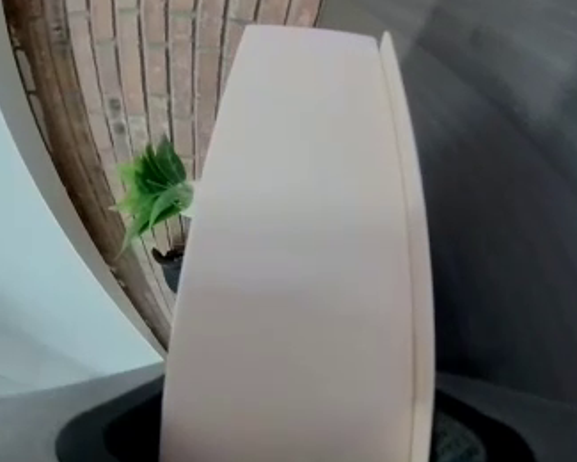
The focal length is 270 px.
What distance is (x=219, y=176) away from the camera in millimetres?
77

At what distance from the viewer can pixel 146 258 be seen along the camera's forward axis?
115.2 cm

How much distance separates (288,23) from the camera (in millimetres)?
469

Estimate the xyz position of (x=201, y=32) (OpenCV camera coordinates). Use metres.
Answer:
(-0.183, -0.416, 0.473)

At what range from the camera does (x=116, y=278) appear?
126.6 centimetres

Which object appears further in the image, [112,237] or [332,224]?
[112,237]

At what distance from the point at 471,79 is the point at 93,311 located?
1.812 m

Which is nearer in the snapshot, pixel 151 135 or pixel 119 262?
pixel 151 135

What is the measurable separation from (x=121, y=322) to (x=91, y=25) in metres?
1.552

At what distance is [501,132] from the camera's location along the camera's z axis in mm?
106

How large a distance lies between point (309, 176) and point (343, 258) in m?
0.026

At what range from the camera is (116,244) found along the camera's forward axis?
105.2 cm

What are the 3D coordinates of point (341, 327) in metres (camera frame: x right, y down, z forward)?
(0.013, 0.024, 0.064)

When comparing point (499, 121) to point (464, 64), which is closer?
point (499, 121)

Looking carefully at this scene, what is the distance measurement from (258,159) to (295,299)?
0.140 ft

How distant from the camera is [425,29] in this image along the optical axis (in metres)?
0.159

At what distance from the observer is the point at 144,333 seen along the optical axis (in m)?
1.723

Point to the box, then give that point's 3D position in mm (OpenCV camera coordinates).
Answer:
(293,288), at (1, 14, 66)
